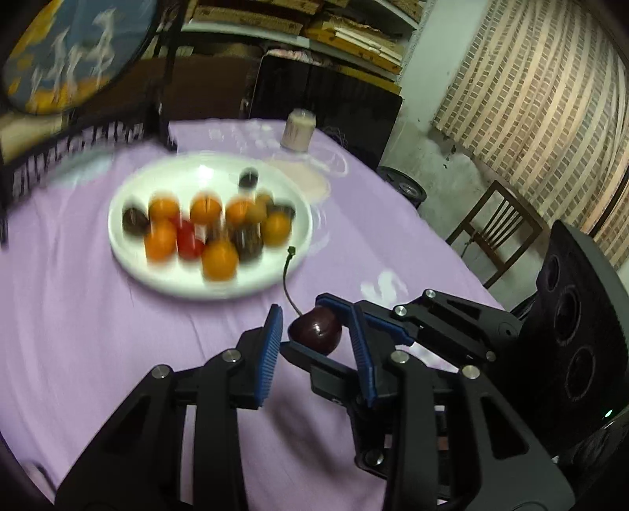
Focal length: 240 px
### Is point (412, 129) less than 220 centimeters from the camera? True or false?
True

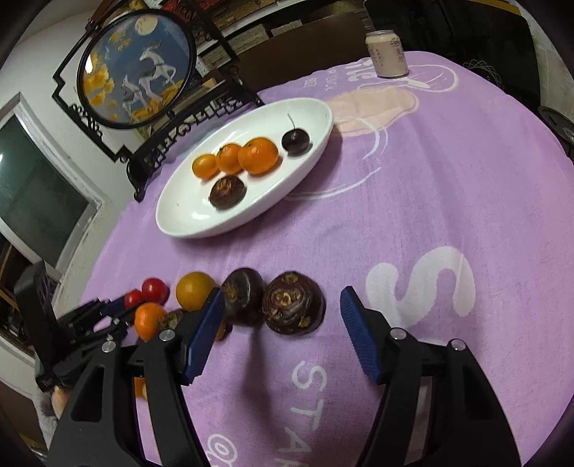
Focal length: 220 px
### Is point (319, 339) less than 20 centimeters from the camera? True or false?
True

